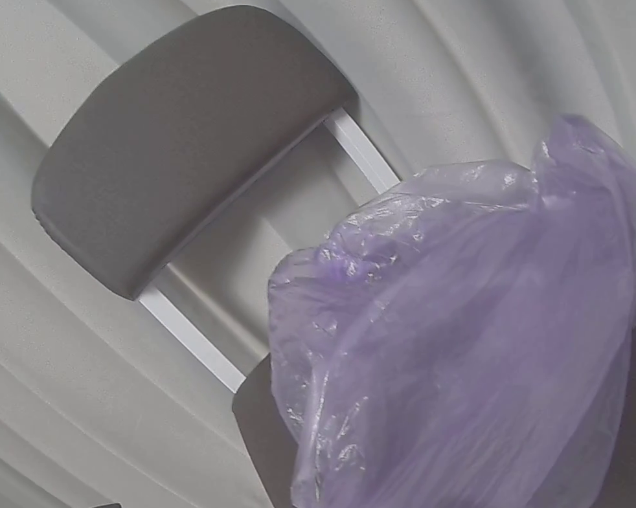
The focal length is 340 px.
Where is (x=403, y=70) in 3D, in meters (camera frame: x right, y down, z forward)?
(0.097, -0.209, 0.371)

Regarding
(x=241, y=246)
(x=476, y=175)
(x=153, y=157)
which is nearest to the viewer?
(x=476, y=175)

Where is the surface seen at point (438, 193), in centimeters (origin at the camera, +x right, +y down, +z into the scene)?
(10.3, -5.5, 29.2)

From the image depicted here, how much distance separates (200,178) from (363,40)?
24.1 cm

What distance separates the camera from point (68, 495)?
1.933 ft

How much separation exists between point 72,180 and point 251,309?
12.15 inches

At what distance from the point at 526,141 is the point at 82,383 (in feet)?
2.455

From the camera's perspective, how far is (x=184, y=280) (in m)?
0.476

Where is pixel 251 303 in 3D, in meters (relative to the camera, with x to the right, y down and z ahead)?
(-0.102, 0.074, 0.507)

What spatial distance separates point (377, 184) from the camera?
1.677 feet

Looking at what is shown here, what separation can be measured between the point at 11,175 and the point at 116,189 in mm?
185

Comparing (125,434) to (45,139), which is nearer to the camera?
(45,139)

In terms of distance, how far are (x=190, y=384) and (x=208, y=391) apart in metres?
0.028

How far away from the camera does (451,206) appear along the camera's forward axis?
275 mm

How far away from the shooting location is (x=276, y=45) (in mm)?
402

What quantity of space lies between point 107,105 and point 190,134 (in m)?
0.103

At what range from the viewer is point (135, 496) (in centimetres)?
58.2

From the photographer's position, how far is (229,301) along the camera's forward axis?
0.500m

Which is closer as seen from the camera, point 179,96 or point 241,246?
point 179,96

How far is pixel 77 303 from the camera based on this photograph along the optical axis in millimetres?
378

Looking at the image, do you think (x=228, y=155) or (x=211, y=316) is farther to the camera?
(x=211, y=316)

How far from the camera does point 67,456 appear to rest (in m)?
0.526

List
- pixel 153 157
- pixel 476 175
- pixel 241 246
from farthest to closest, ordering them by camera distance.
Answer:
pixel 241 246
pixel 153 157
pixel 476 175
